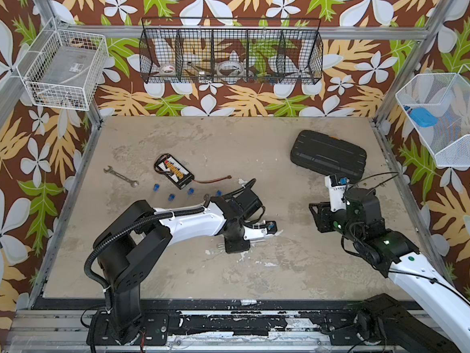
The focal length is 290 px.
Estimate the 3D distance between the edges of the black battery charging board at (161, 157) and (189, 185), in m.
0.146
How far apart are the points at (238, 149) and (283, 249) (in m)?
0.404
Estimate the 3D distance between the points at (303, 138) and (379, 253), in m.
0.563
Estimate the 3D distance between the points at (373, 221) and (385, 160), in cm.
60.5
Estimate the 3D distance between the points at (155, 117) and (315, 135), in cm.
65.6
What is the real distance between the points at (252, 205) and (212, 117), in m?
0.592
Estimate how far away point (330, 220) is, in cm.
72.5
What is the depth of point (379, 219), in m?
0.616
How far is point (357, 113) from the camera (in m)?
1.263
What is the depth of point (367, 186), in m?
1.034
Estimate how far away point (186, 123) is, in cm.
122.4
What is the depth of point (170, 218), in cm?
52.1
